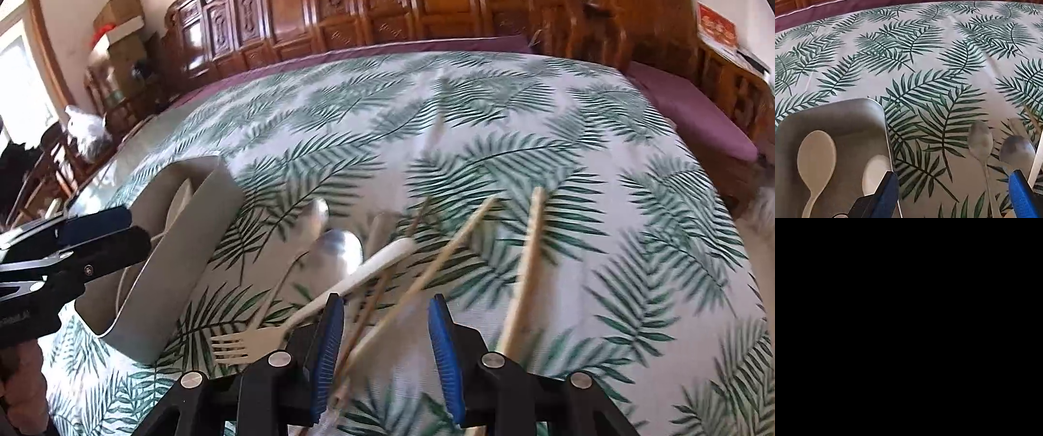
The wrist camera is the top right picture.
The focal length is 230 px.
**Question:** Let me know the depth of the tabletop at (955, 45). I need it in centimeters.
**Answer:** About 39.8 centimeters

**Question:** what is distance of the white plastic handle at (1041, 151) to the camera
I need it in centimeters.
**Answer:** About 21.2 centimeters

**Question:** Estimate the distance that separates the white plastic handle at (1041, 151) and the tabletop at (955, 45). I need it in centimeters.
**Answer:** About 25.6 centimeters

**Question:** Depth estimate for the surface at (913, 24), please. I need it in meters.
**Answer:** About 0.478 meters

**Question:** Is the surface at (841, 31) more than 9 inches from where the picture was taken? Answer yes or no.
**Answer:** Yes

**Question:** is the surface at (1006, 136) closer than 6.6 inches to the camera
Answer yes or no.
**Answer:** No

